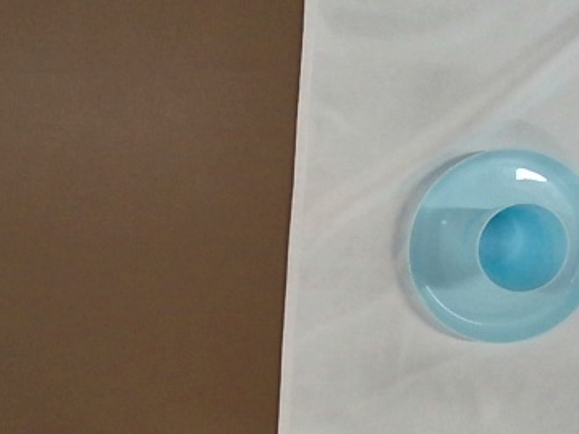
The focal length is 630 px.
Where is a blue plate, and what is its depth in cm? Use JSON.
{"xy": [507, 229], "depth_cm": 59.4}
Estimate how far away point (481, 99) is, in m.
0.58
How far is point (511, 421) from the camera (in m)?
0.64
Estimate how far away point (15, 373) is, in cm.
64.7
